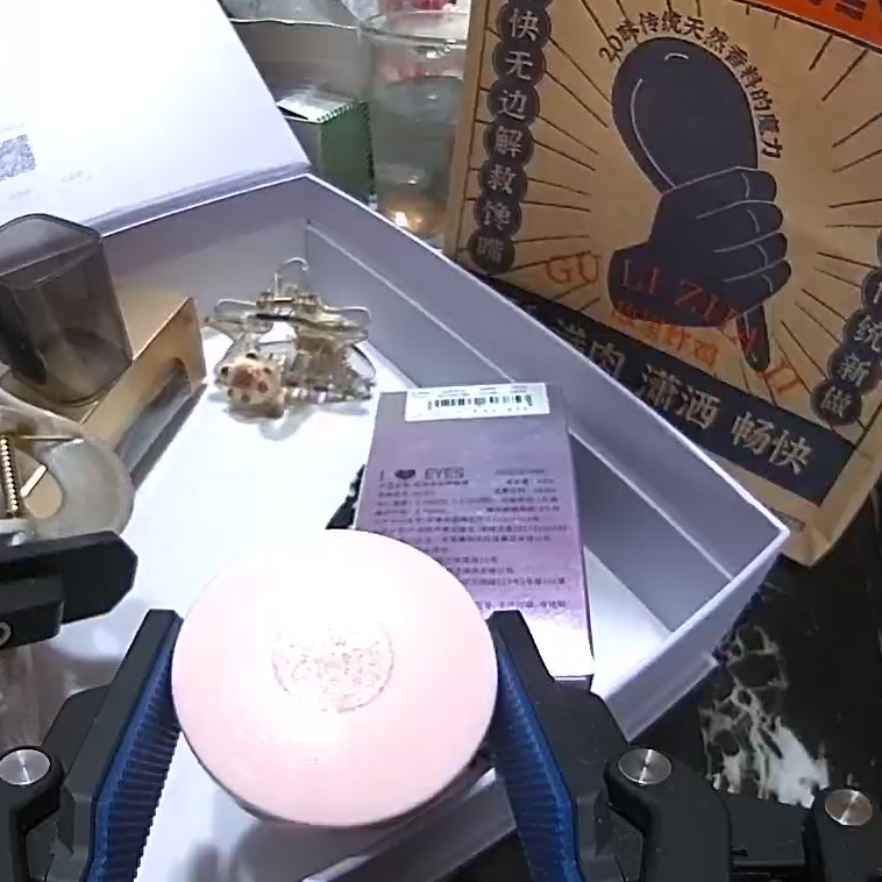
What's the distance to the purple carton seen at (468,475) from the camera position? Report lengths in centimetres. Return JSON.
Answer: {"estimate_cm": 16.4}
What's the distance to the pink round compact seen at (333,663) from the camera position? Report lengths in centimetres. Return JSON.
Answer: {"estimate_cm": 10.2}
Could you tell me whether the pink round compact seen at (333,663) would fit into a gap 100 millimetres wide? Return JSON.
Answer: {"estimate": true}
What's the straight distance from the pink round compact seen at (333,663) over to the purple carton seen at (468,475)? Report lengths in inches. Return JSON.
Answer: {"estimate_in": 2.9}
